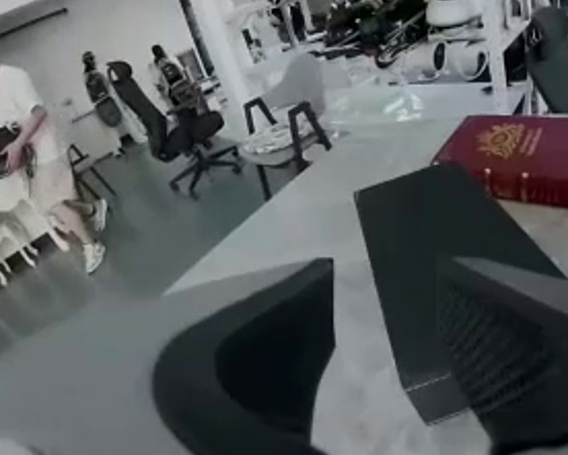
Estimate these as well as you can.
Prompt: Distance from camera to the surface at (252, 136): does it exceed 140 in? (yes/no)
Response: No

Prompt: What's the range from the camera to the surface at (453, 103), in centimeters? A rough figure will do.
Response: 136 cm

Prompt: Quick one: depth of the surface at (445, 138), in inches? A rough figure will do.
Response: 20 in

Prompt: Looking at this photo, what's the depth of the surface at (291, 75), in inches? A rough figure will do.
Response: 63 in

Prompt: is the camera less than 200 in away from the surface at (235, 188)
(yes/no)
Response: Yes

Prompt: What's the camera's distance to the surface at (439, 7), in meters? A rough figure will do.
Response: 0.86 m

